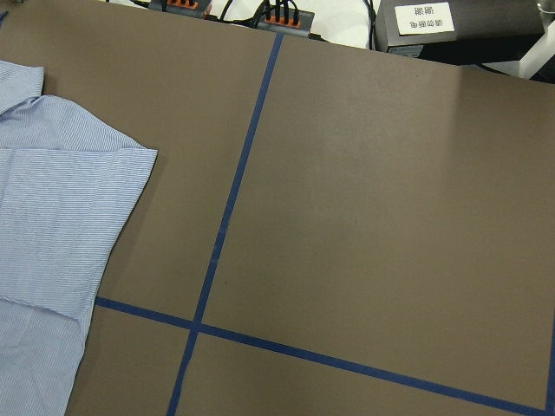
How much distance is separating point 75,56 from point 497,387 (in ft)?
2.206

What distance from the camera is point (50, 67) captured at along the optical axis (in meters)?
0.554

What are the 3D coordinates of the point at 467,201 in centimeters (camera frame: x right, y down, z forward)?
(23.0, -0.6, 48.8)

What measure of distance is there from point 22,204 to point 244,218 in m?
0.283

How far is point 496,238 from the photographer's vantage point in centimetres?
47.6

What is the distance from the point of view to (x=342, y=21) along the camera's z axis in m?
0.667

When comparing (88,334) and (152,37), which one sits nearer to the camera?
(88,334)

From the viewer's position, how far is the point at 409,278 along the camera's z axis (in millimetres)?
469

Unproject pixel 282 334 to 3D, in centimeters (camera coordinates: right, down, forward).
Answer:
(0.4, 14.7, 46.0)

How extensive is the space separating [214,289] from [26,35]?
45.2 cm

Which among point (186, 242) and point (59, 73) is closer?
point (186, 242)

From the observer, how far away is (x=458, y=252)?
47.4 centimetres

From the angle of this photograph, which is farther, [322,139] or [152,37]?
[152,37]

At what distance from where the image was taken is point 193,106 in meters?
0.531

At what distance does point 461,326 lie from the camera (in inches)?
17.90

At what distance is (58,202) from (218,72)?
0.875 ft

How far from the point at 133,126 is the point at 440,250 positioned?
41.9 centimetres

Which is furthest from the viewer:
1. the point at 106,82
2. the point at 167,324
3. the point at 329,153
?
the point at 106,82

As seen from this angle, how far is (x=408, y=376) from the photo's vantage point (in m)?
0.445

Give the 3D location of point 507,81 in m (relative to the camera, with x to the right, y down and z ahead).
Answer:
(0.299, -0.164, 0.522)

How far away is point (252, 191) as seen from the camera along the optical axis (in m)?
0.501

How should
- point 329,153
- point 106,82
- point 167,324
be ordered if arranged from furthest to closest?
point 106,82, point 329,153, point 167,324

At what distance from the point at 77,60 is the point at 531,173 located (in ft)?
2.017
